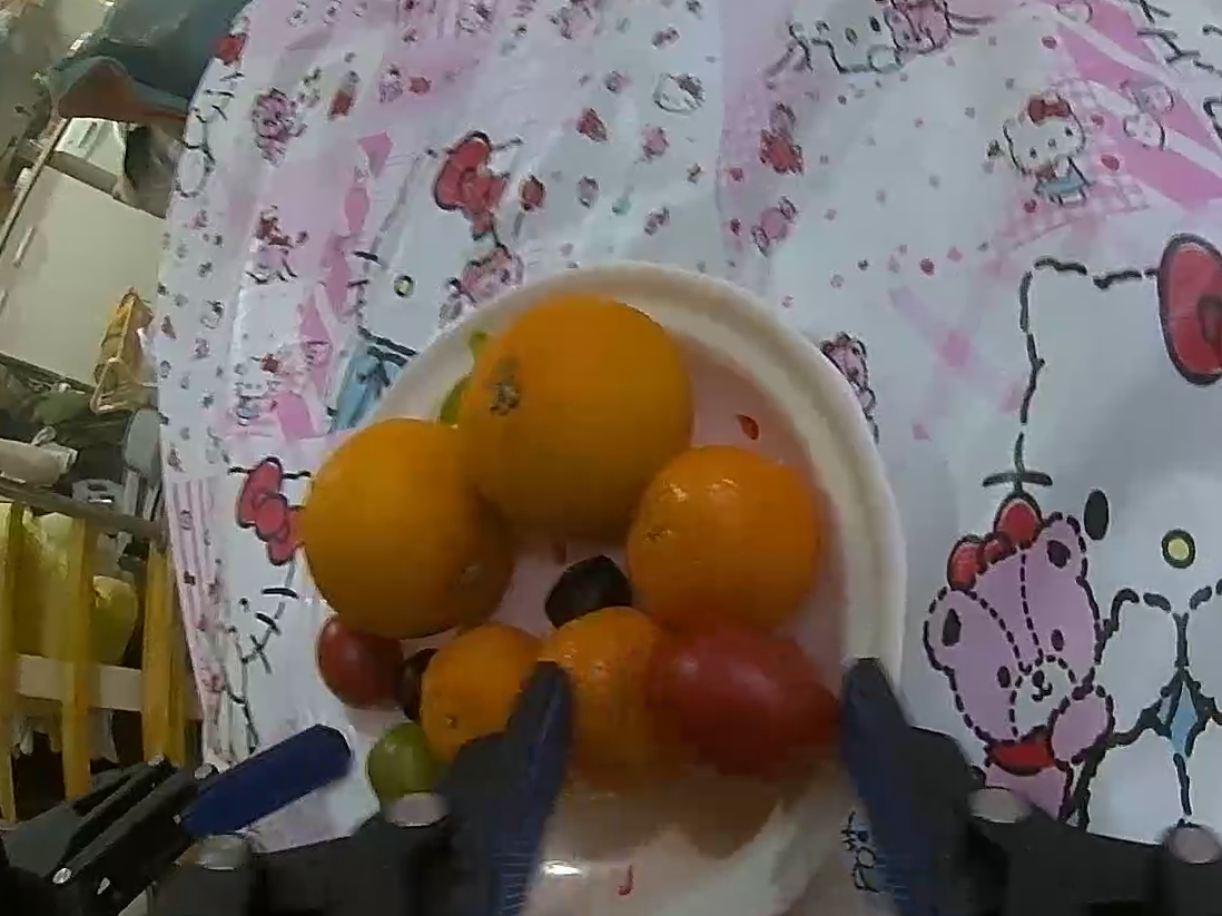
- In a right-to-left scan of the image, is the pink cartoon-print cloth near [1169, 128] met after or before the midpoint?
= before
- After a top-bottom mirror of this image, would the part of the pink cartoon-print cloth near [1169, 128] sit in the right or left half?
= right
